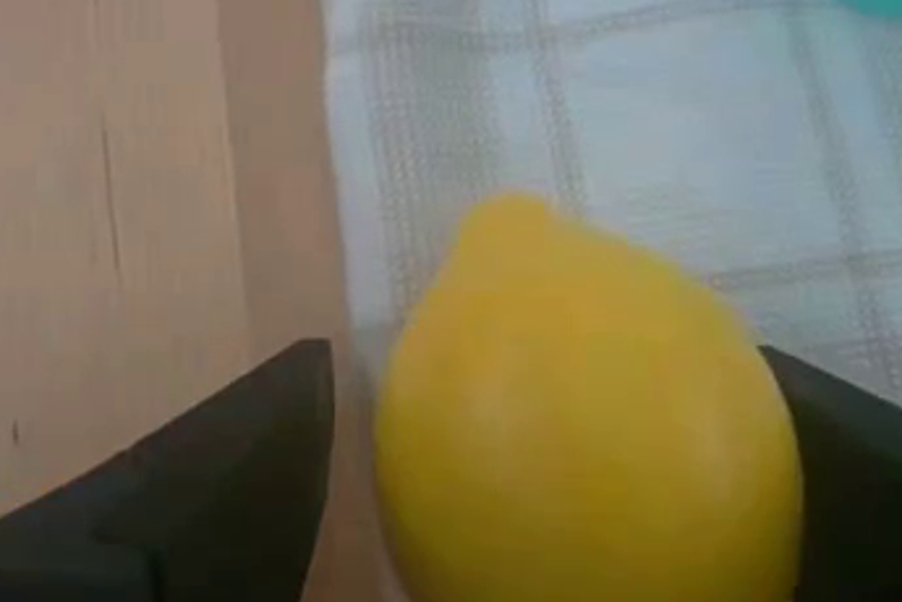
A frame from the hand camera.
The side offset from the fingertips to the yellow lemon works out to 2 mm right.
